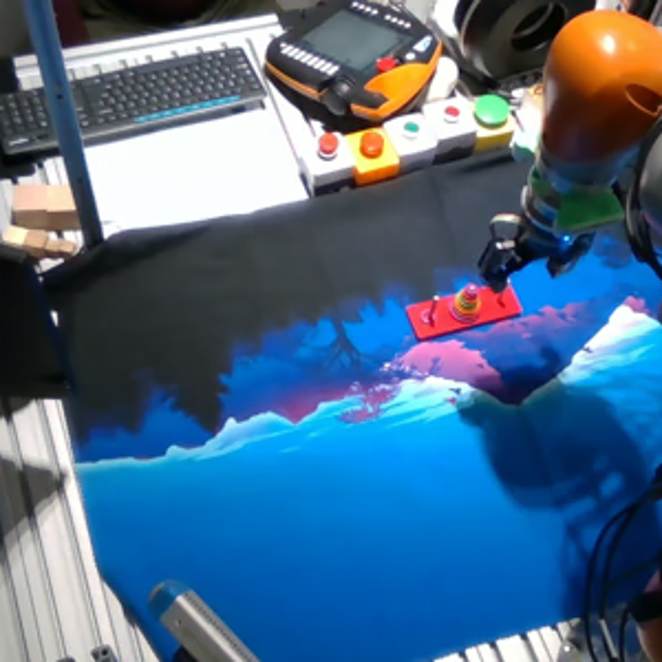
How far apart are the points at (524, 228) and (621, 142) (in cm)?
22.4
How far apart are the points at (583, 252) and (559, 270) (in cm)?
4.4
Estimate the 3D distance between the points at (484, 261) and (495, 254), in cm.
3.8
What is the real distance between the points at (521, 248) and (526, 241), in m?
0.017
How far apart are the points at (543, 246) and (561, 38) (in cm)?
28.7
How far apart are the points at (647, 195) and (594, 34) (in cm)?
17.6
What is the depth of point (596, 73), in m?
0.947
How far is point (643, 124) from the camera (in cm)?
98.7
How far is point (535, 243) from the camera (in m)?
1.213
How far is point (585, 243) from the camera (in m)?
1.281
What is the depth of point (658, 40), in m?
0.973
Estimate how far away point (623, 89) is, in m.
0.950
